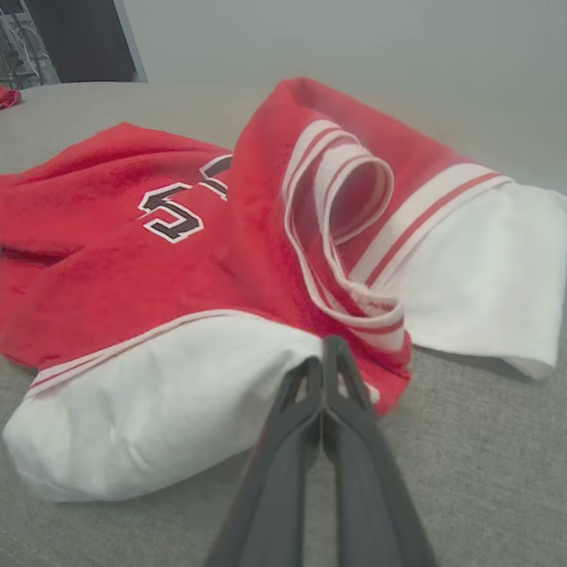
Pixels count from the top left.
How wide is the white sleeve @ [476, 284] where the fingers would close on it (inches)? The white sleeve @ [476, 284]: about 2.8 in.
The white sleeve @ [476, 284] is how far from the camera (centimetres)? Roughly 18.1 cm from the viewpoint.
